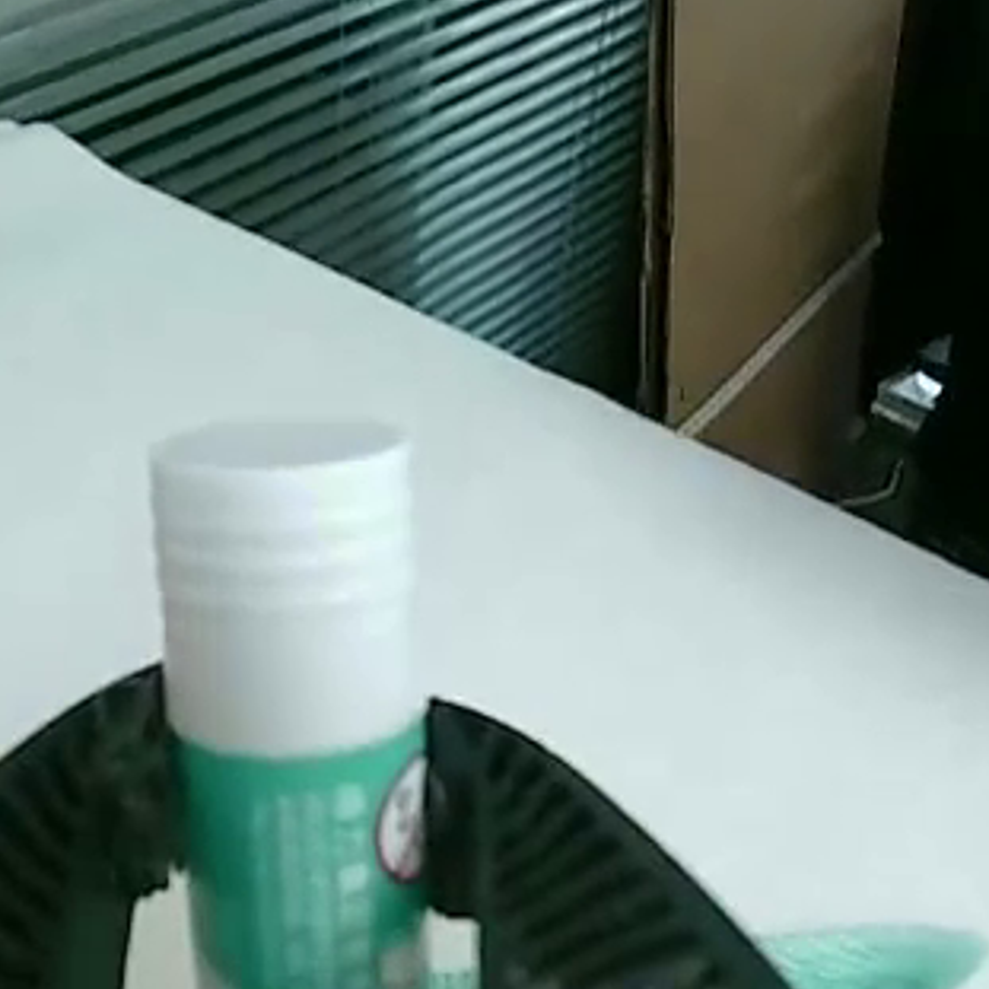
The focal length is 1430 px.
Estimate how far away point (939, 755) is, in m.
0.426
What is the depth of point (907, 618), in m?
0.470
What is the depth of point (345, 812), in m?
0.123
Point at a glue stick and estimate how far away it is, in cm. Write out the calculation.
Pixel: (290, 589)
Edges: (188, 846), (420, 831)
Size in pixels = sqrt((420 - 188)^2 + (846 - 831)^2) = 232 px
Real size ≈ 2.0 cm
Depth = focal length * real size / size in pixels = 1430 * 2.0 / 232 = 12.3 cm
